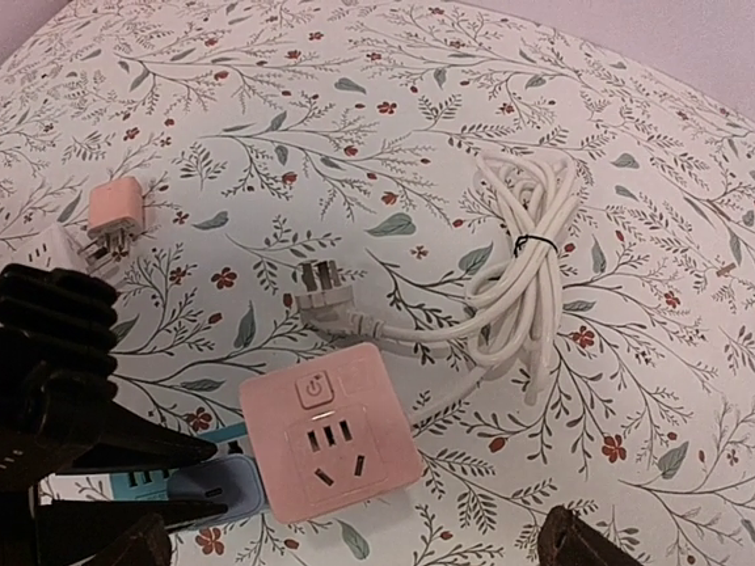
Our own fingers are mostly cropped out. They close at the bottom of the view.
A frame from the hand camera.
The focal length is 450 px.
[request] How far must the end effector move forward until its tips are level with the pink charger located at (334, 446) in cm?
[reply] 6.3
[request] How much do the fingers need to go left or right to get in line with the pink charger located at (334, 446) in cm?
[reply] 0.6 to the left
